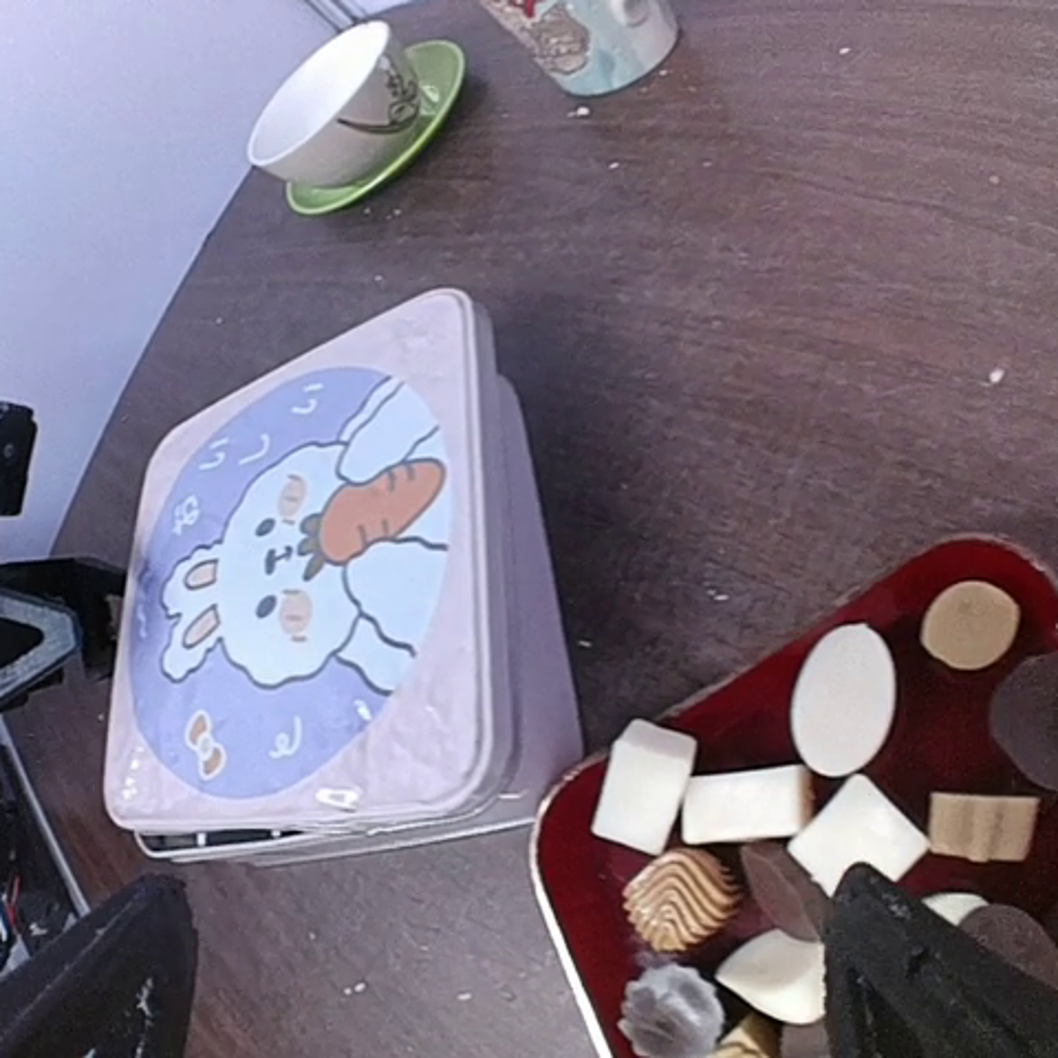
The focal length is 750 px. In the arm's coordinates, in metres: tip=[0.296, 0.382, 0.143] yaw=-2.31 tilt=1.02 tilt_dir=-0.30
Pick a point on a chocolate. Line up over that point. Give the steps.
Chocolate: pixel (1052, 699)
Going straight down, the gripper lands at: (752, 884)
Error right in the picture: about 0.086 m
Error up in the picture: about 0.032 m
Picture right, in the arm's axes = (cos(yaw), sin(yaw)) = (cos(-2.31), sin(-2.31)) = (-0.674, -0.739)
Picture up, in the arm's axes = (-sin(yaw), cos(yaw)) = (0.739, -0.674)
Move = error right * picture right + error up * picture up = 0.086 * (-0.674, -0.739) + 0.032 * (0.739, -0.674) = (-0.034, -0.085) m
Goal = tip + move = (0.296, 0.382) + (-0.034, -0.085) = (0.262, 0.297) m
Distance to move = sqrt((-0.034)^2 + (-0.085)^2) = 0.092 m
Lined up before the move (within 0.02 m)? 0.092 >= 0.02, so no
